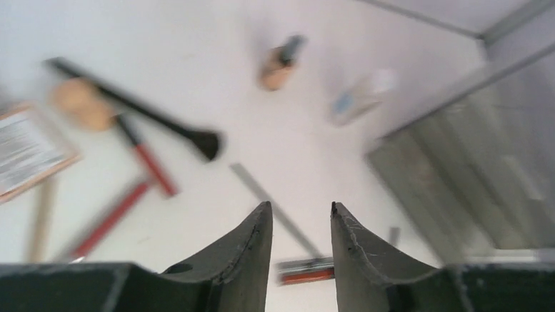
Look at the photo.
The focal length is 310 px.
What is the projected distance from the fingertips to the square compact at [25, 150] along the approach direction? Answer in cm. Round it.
11
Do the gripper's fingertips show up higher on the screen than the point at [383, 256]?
yes
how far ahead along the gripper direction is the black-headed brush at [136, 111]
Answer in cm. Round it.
18
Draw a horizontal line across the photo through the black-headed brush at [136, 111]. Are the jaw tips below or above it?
below
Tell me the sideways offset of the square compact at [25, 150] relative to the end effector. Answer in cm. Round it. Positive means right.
-25
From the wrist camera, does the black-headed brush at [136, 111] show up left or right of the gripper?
left
